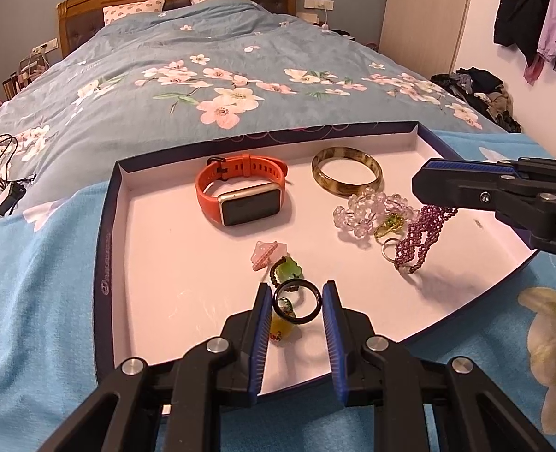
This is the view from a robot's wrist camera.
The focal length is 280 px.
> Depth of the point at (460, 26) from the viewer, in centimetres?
Roughly 122.5 cm.
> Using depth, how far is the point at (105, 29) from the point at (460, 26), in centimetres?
Approximately 226.3 cm.
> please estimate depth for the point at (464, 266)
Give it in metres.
The camera is 0.175 m from the point at (464, 266).
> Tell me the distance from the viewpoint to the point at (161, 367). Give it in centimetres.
It's about 7.3 cm away.
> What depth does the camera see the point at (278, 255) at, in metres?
About 0.169 m.
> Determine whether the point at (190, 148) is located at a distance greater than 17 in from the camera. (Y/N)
N
